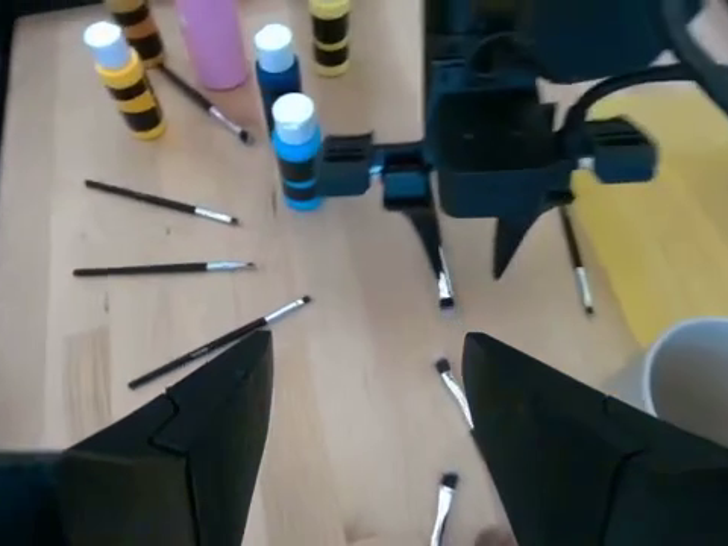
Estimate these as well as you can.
Input: camera to the brush @ [443, 282] distance pls
[cm]
Output: 35.8
Input: What's the distance to point [340, 247] from the camera position, in cm?
Output: 38.6
Input: What's the range from the camera to point [469, 249], in cm?
Output: 39.0
Input: point [404, 448] vs point [440, 43], which is further away
Output: point [404, 448]
Input: Report the depth value at point [319, 108]. [cm]
Output: 44.5
Input: Checking: how far is point [439, 284] from my camera right now, in cm?
Output: 37.3
Input: Determine whether point [255, 254] is positioned at a distance of less than 79 centimetres from the camera.
Output: Yes
